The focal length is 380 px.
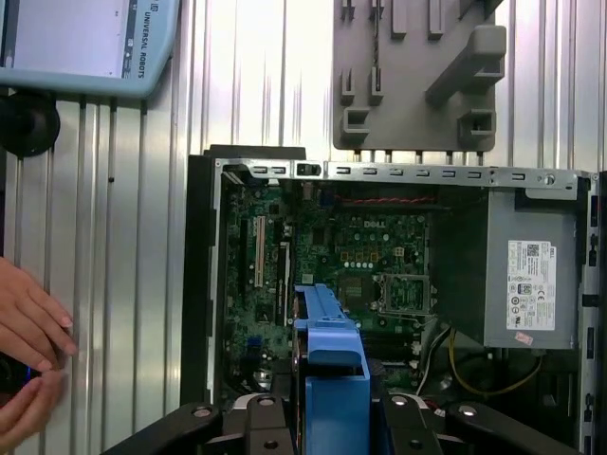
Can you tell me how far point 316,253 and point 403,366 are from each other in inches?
7.02

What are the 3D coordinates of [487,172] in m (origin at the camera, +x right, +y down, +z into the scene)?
(0.156, -0.051, 0.312)

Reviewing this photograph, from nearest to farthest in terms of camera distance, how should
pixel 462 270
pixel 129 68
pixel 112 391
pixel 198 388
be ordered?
1. pixel 198 388
2. pixel 462 270
3. pixel 129 68
4. pixel 112 391

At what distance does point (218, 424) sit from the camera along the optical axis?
10.5 centimetres

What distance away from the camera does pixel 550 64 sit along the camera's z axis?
48.6 cm

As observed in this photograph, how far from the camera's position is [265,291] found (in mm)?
467

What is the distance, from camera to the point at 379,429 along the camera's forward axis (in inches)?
4.30

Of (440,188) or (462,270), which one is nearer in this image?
(440,188)

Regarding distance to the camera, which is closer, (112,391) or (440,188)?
(440,188)

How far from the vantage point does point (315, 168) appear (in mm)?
312

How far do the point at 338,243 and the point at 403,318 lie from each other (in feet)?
0.41

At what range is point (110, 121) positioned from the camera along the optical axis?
1.604 feet

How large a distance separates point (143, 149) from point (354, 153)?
27.5cm

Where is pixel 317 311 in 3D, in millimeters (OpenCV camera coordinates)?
(7, 35, 169)

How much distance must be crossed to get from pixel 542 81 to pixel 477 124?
12.2cm

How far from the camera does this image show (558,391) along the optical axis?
32.7cm

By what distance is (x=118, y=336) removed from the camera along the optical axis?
0.48 meters

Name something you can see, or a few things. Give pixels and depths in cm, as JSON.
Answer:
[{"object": "motherboard", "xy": [352, 256], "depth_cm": 46.8}, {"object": "teach pendant", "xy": [85, 43], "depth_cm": 45.5}]
